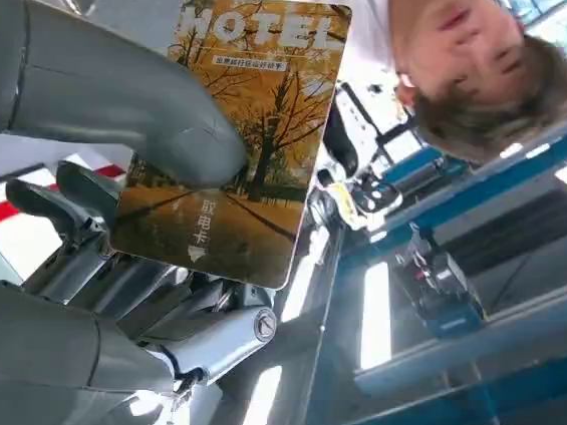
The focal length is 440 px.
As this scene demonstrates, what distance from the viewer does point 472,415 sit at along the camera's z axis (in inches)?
90.71

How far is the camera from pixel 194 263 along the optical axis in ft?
0.39

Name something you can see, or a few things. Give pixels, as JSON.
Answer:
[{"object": "card", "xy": [274, 111]}]

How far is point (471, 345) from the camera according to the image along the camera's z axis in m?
2.43

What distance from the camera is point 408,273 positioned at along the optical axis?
243.3cm

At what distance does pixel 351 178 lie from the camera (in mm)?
2037

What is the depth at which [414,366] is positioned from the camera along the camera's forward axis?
8.299 feet
